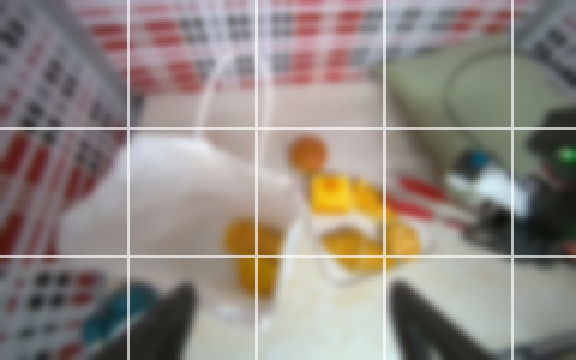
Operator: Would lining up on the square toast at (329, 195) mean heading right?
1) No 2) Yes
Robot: 2) Yes
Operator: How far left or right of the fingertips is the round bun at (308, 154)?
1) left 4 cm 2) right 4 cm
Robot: 2) right 4 cm
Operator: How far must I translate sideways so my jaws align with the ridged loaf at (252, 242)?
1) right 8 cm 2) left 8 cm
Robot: 2) left 8 cm
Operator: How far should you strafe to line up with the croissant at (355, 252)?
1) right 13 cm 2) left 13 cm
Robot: 1) right 13 cm
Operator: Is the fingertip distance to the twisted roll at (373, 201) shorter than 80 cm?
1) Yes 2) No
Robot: 1) Yes
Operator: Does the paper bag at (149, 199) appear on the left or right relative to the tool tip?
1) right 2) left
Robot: 2) left
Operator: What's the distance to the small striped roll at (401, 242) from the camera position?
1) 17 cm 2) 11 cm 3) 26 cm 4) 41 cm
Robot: 4) 41 cm
